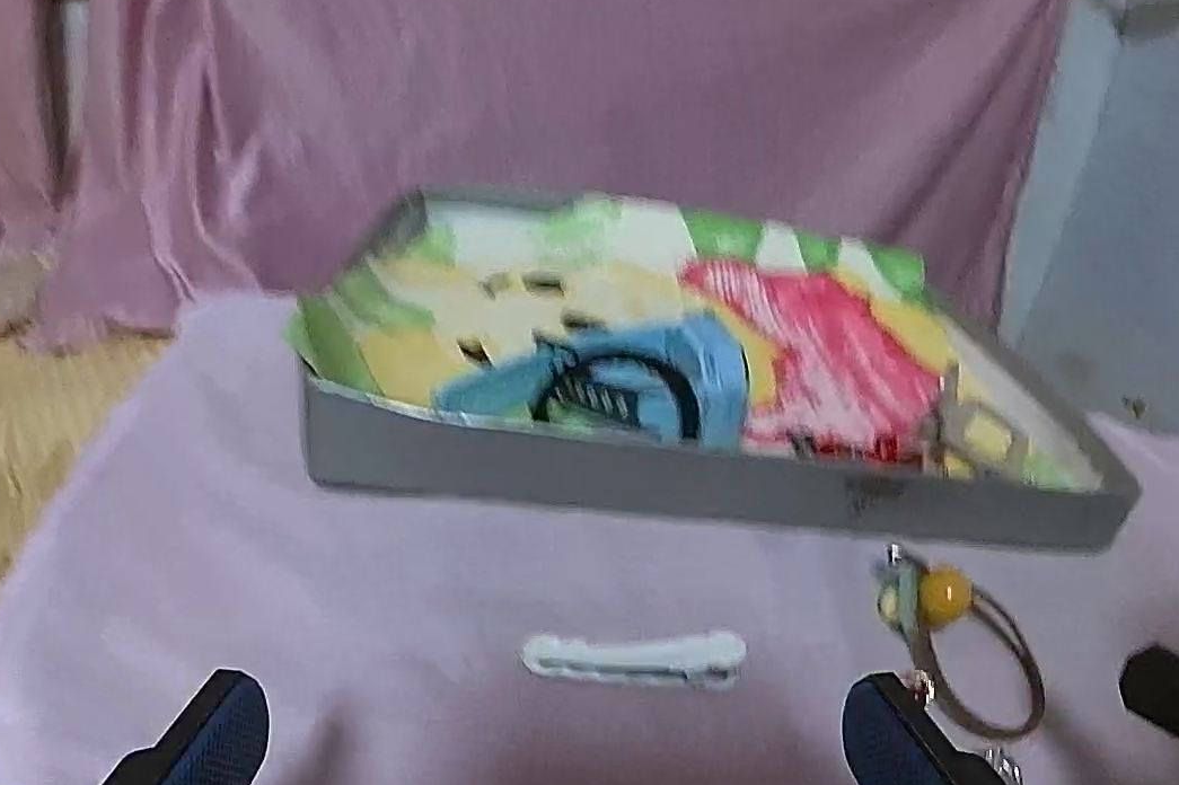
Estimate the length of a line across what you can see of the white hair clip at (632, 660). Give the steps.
Real size ≈ 5.7 cm
Opposite edges: (520, 660), (745, 660)
Size in the image = 745 − 520 = 225 px
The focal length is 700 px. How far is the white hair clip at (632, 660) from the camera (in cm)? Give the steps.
Distance from the camera = focal length × real size ÷ size in the image = 700 × 5.7 ÷ 225 = 17.7 cm
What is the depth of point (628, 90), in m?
0.871
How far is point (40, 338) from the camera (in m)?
0.732
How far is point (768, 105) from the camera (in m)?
0.896
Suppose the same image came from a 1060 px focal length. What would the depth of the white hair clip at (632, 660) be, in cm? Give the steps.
Distance from the camera = focal length × real size ÷ size in the image = 1060 × 5.7 ÷ 225 = 26.9 cm
